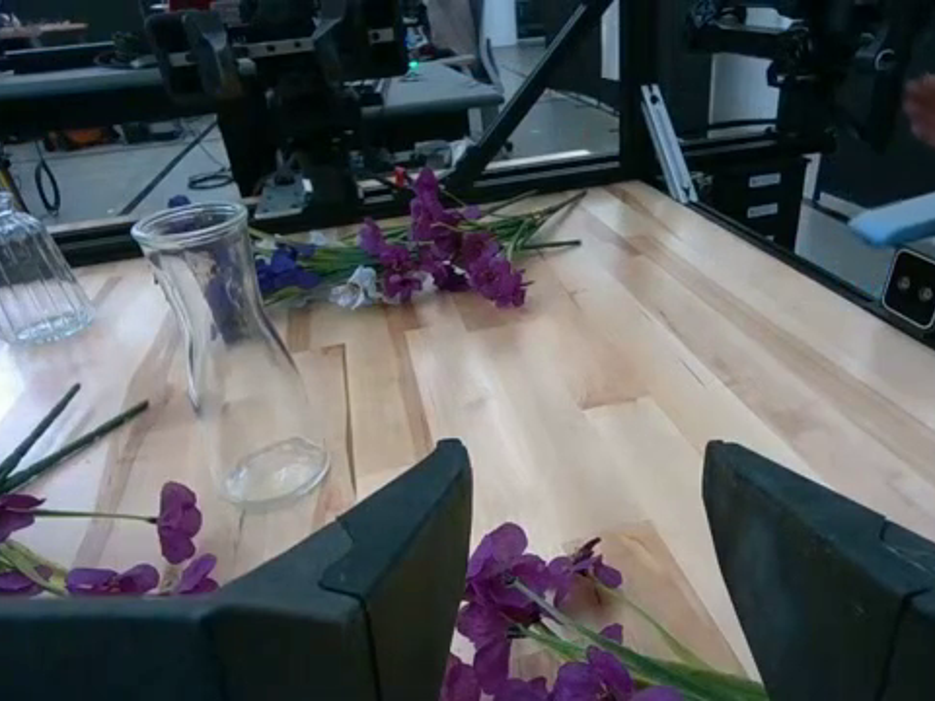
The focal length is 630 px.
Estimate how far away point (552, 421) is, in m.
0.364
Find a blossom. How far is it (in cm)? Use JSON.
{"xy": [180, 522], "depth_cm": 28.8}
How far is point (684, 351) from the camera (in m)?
0.420
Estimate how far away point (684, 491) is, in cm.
30.8
